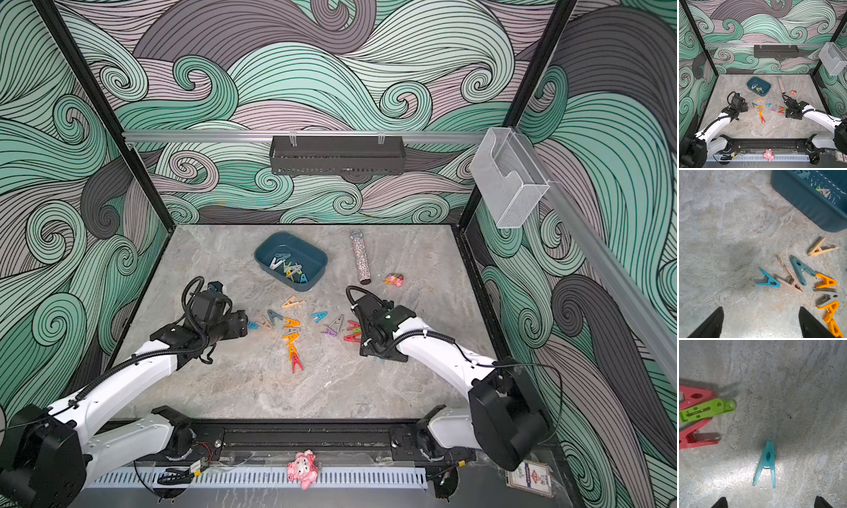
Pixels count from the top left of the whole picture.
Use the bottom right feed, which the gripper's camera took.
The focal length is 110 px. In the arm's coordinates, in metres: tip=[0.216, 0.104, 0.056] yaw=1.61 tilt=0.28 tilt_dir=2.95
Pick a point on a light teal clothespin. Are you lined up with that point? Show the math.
Light teal clothespin: at (767, 461)
Spot straight below the gripper: (765, 471)
Gap right in the image ≈ 0.002 m
Gap up in the image ≈ 0.017 m
Image right, in the arm's axes = (cos(yaw), sin(yaw)) = (cos(1.61), sin(1.61)) = (-0.039, 0.999)
Image up, in the arm's axes = (-sin(yaw), cos(yaw)) = (-0.999, -0.039)
Move = gap right × image right + gap up × image up = 0.002 × (-0.039, 0.999) + 0.017 × (-0.999, -0.039) = (-0.017, 0.001) m
Target = tip + move = (0.216, 0.104) + (-0.017, 0.001) = (0.199, 0.105) m
Distance to move = √((-0.017)² + 0.001²) = 0.017 m
Lined up (within 0.02 m)? 0.017 < 0.02, so yes
